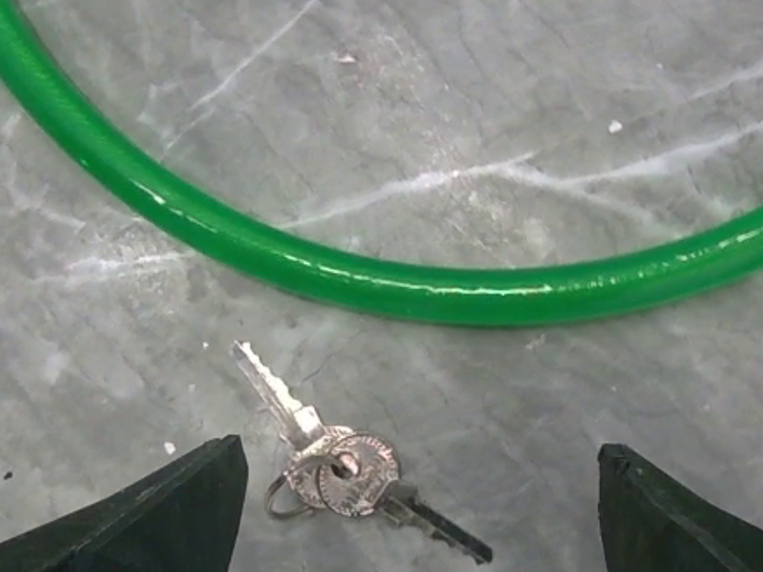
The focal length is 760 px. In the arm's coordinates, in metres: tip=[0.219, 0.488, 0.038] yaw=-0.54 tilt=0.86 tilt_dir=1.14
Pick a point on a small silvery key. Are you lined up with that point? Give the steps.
Small silvery key: pixel (341, 477)
Where the gripper would land if lowered straight down: (432, 444)
Error right in the image ≈ -0.021 m
Error up in the image ≈ -0.008 m
Image right, in the arm's axes = (cos(yaw), sin(yaw)) = (cos(-0.54), sin(-0.54)) = (0.858, -0.514)
Image up, in the arm's axes = (-sin(yaw), cos(yaw)) = (0.514, 0.858)
Move = error right · image right + error up · image up = -0.021 · (0.858, -0.514) + (-0.008) · (0.514, 0.858) = (-0.022, 0.004) m
Target = tip + move = (0.219, 0.488) + (-0.022, 0.004) = (0.197, 0.492) m
Distance to move = √((-0.022)² + 0.004²) = 0.022 m
Lined up (within 0.02 m)? 0.022 ≥ 0.02, so no
